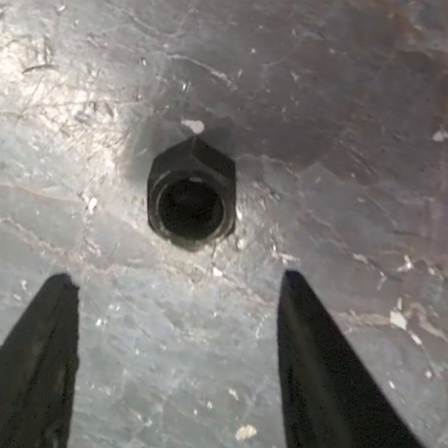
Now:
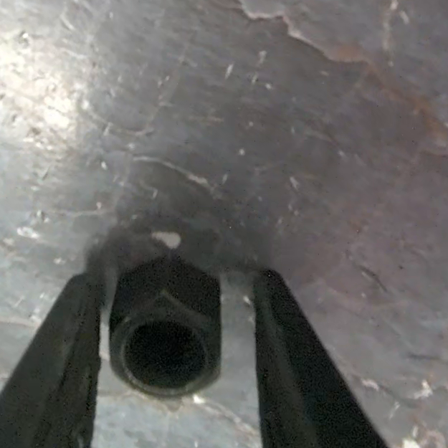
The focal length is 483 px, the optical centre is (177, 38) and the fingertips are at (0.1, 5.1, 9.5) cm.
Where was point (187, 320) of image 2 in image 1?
[210, 179]
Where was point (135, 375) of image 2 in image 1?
[167, 228]
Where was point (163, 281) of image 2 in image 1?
[190, 149]
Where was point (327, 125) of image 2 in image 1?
[321, 28]
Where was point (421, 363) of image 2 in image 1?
[403, 238]
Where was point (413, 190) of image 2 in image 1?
[390, 82]
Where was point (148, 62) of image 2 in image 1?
out of view
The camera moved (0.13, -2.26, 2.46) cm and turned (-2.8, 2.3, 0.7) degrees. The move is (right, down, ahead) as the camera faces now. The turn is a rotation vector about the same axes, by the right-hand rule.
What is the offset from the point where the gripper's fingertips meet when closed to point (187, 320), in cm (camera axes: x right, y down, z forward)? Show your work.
Same point in image 1: (210, 179)
Lens distortion: small
Without the rotation = (210, 179) rotated by (2.8, -2.3, -0.7) degrees = (192, 153)
Shift in y = 153 − 320 = -167 px
Pixels from centre = 153 − 38 = 115 px
Depth = (focal length × move down − pixels from centre × move ahead) ÷ shift = (483 × (-2.26) − 115 × 2.46) ÷ (-167) = (-1091.58 − 282.9) ÷ (-167) = -1374.48 ÷ (-167) = 8.2 cm
Right of the camera ≈ 0.2 cm
Down from the camera ≈ 4.5 cm
From the fingertips = (right, down, depth) − fingertips = (0.2, 4.5, 8.2) − (0.1, 5.1, 9.5) = (0.1, -0.6, -1.3) cm
Between the fingers? maybe
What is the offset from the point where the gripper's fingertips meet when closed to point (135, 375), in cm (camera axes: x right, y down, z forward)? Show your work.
Same point in image 1: (167, 228)
Lens distortion: small
Without the rotation = (167, 228) rotated by (2.8, -2.3, -0.7) degrees = (150, 202)
Shift in y = 202 − 375 = -173 px
Pixels from centre = 202 − 38 = 164 px
Depth = (focal length × move down − pixels from centre × move ahead) ÷ shift = (483 × (-2.26) − 164 × 2.46) ÷ (-173) = (-1091.58 − 403.44) ÷ (-173) = -1495.02 ÷ (-173) = 8.6 cm
Right of the camera ≈ -0.8 cm
Down from the camera ≈ 5.6 cm
From the fingertips = (right, down, depth) − fingertips = (-0.8, 5.6, 8.6) − (0.1, 5.1, 9.5) = (-0.9, 0.5, -0.9) cm
Between the fingers? yes
